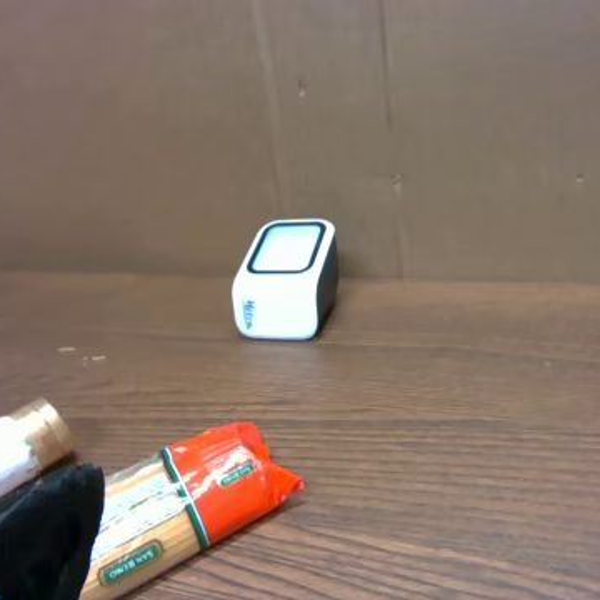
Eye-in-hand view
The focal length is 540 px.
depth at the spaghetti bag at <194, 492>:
31.5 cm
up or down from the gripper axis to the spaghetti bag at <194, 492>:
Down
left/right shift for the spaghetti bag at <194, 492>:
Left 9.7 cm
